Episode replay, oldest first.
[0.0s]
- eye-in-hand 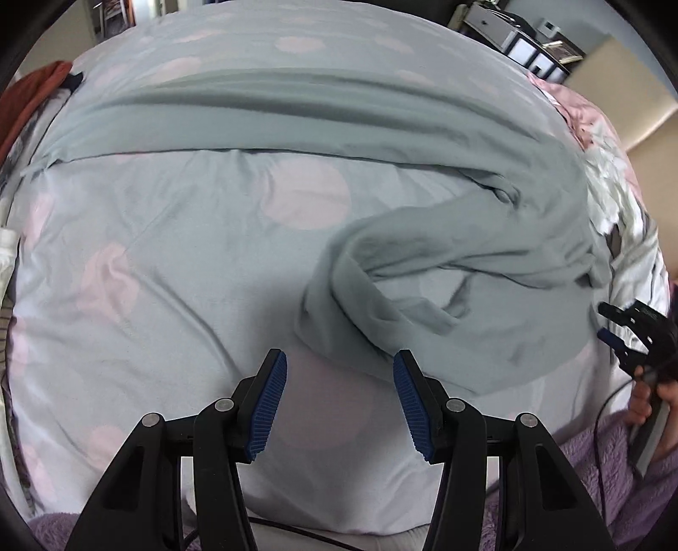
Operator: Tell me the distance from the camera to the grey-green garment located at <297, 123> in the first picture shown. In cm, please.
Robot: 21.1 centimeters
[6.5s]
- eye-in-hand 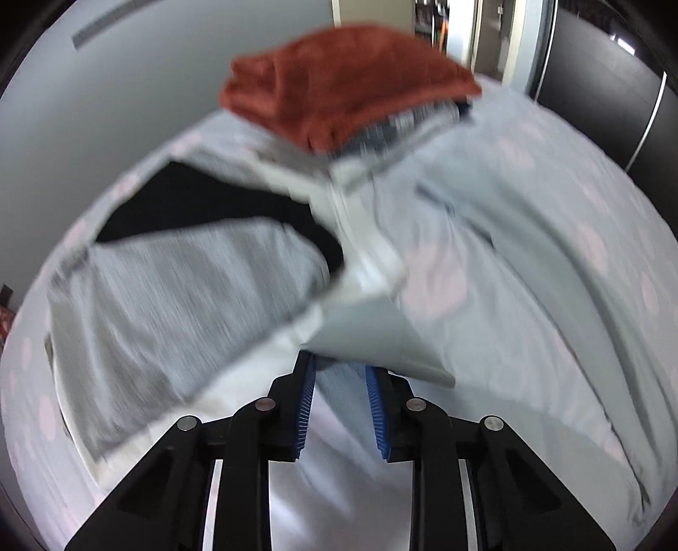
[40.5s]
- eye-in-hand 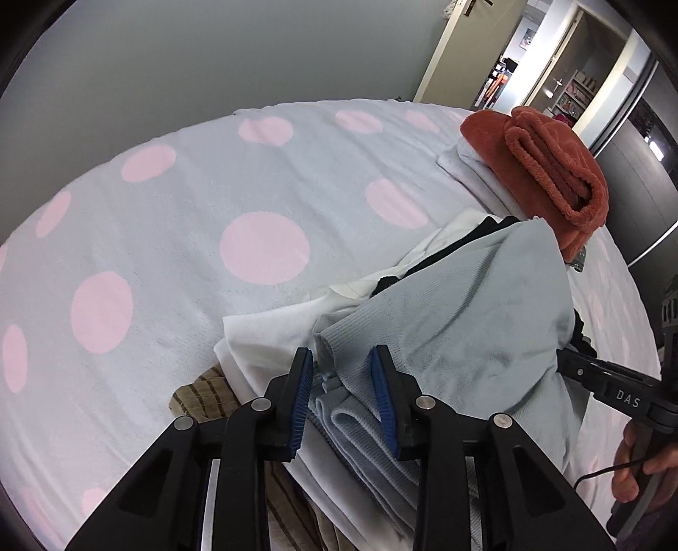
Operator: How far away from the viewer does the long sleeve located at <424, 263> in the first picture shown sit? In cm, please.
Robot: 20.0 centimeters
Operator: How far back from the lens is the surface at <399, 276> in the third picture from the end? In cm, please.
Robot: 19.6 centimeters
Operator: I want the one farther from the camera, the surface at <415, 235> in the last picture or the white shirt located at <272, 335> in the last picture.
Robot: the surface at <415, 235> in the last picture
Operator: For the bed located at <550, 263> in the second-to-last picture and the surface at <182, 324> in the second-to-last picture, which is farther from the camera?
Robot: the bed located at <550, 263> in the second-to-last picture
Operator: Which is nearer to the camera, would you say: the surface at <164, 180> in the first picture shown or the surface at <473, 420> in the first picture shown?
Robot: the surface at <473, 420> in the first picture shown
